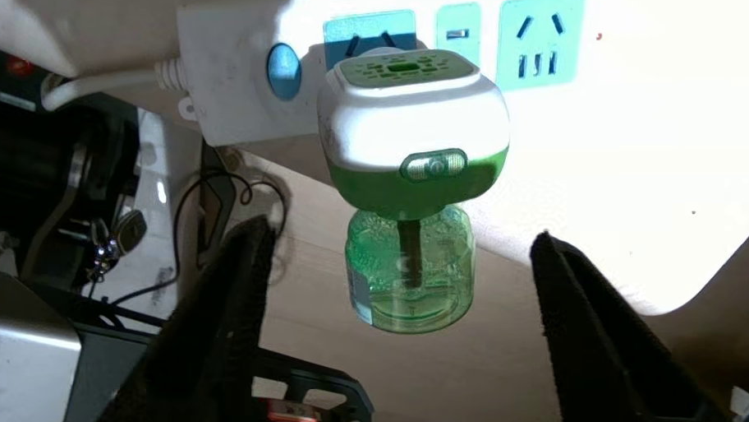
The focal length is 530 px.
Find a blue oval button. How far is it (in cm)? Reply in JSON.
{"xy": [282, 71], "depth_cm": 19.7}
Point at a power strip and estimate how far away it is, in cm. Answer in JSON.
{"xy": [241, 91], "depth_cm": 20.1}
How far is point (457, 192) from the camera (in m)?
0.147
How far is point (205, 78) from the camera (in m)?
0.197
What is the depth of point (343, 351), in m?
1.315
